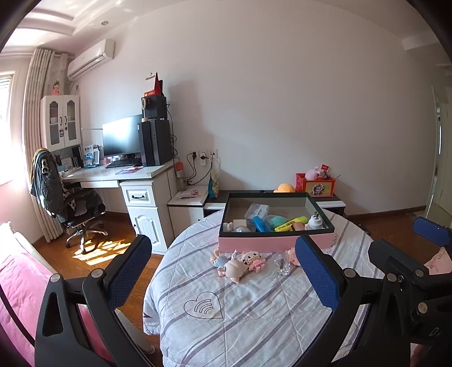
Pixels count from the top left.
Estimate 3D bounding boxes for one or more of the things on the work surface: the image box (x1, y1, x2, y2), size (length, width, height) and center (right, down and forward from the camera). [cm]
1. small doll toy: [242, 251, 266, 273]; [4.3, 4.0, 2.2]; [5.7, 16.4, 32.9] cm

